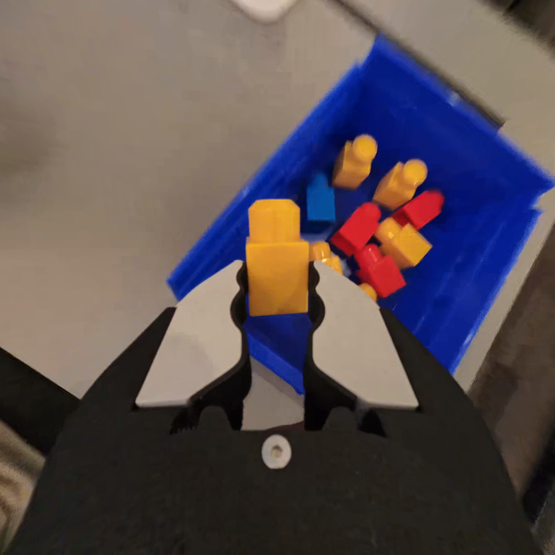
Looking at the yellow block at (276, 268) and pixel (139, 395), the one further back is the yellow block at (276, 268).
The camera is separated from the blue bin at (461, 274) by 24.1 centimetres.
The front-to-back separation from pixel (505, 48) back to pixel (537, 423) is 69.4 centimetres.
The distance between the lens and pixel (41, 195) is 26.6 centimetres.
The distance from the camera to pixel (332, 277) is 11.1 centimetres.
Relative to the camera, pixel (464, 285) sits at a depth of 22.9 centimetres.
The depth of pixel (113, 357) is 25.4 centimetres.
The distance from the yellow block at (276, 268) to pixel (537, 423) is 163.2 centimetres.
